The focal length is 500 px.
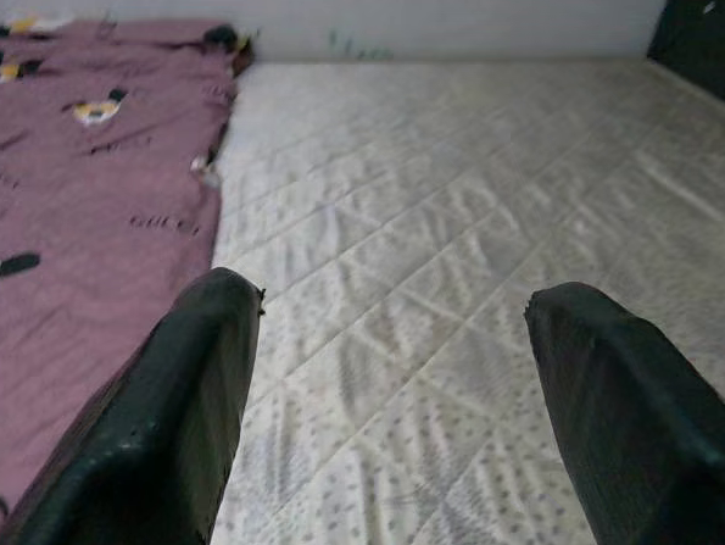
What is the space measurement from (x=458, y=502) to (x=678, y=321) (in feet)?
1.243

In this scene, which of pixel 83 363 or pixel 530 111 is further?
pixel 530 111

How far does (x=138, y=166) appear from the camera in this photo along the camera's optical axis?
78.4 cm

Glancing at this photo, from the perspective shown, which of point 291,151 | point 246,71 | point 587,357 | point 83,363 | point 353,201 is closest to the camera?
point 587,357

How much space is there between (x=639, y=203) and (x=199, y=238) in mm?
690

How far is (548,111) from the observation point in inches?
42.26

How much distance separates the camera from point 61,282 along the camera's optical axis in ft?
1.939

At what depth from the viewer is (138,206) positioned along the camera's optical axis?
70.8cm

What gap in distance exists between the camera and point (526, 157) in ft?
2.990

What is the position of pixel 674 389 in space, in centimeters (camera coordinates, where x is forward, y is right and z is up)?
(6.4, 4.0, -1.5)

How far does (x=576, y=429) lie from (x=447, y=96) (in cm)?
112.9

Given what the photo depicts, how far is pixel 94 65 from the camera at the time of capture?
3.435 feet

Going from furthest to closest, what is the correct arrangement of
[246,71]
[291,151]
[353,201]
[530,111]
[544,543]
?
[246,71] > [530,111] > [291,151] > [353,201] > [544,543]

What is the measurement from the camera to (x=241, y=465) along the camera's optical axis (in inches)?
17.54

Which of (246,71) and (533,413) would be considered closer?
(533,413)

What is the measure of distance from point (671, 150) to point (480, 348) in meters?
0.690

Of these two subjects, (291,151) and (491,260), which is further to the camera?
(291,151)

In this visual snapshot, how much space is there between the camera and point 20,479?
1.324 feet

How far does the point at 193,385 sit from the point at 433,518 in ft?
1.341

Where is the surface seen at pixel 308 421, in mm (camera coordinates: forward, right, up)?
(482, -52, -145)

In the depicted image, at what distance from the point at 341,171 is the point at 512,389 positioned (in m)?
0.483

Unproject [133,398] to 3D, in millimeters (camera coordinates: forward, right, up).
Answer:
(60, -28, -15)

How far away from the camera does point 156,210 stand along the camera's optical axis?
0.701 meters
